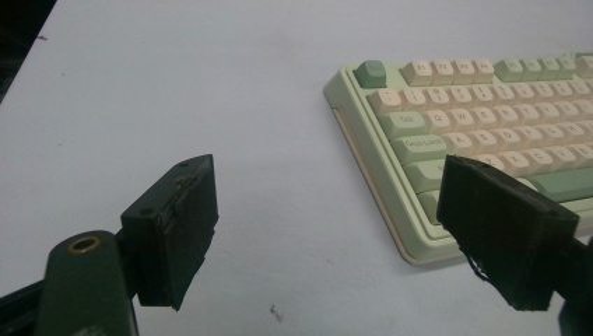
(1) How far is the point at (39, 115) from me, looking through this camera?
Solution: 19 cm
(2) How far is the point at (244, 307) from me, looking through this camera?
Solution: 14 cm
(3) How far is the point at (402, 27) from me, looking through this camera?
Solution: 34 cm
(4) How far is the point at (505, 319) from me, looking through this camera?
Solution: 15 cm
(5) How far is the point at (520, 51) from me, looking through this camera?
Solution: 35 cm
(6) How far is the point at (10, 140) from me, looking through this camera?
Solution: 18 cm
